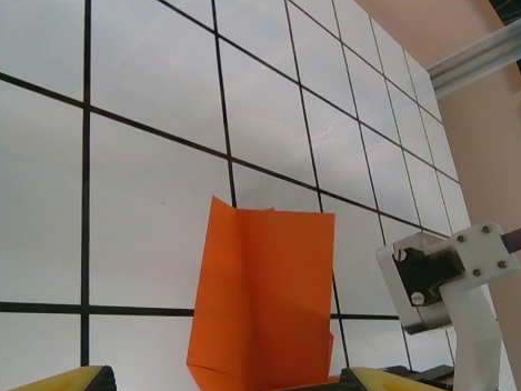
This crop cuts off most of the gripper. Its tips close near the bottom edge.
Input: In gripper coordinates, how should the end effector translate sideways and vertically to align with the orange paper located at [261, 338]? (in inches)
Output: 0.8 in to the right, 3.7 in down
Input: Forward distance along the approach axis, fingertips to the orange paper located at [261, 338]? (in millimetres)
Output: About 126 mm
